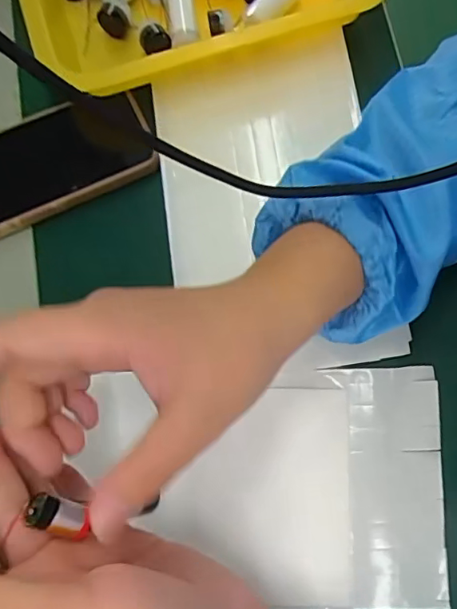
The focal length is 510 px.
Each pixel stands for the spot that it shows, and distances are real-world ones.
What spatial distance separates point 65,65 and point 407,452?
1.163 feet

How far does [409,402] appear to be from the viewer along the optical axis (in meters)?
0.316

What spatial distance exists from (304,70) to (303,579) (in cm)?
37.1

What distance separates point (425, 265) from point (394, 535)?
0.541 feet

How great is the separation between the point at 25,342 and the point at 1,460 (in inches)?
2.19

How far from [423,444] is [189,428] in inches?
6.60

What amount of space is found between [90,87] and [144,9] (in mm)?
87

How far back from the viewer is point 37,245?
41.5 centimetres

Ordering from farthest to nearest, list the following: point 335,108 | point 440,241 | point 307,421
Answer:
1. point 335,108
2. point 307,421
3. point 440,241

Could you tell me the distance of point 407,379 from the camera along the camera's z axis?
1.053ft

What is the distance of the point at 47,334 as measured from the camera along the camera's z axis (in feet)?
0.691

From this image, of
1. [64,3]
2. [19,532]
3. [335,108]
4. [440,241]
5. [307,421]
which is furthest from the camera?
[64,3]

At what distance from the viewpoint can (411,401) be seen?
1.035ft

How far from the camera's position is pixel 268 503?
0.312m

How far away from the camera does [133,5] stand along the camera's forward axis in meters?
0.444

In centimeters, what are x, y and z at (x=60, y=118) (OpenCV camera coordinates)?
(-12.2, -13.4, 43.8)

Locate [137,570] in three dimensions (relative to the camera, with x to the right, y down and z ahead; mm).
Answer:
(-35, 106, 196)

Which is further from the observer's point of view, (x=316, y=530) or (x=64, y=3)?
(x=64, y=3)

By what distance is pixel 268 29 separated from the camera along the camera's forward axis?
1.293 feet

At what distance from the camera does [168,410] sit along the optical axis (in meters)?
0.222

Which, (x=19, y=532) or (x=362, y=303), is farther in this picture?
(x=362, y=303)

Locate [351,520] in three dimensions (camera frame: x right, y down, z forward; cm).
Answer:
(7.8, 13.7, 29.9)
